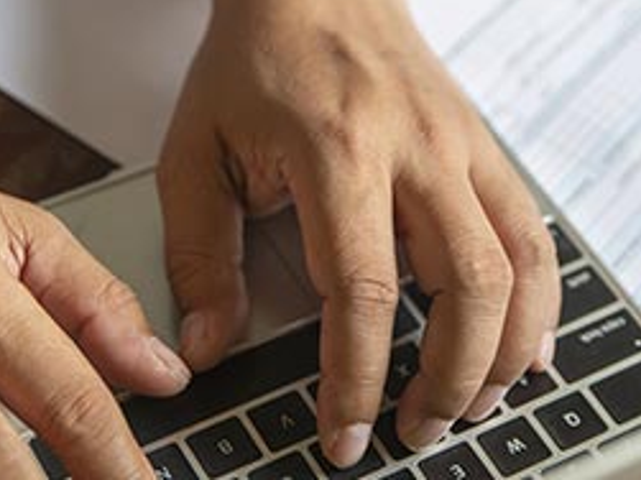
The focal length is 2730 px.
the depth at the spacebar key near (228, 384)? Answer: 0.830m.
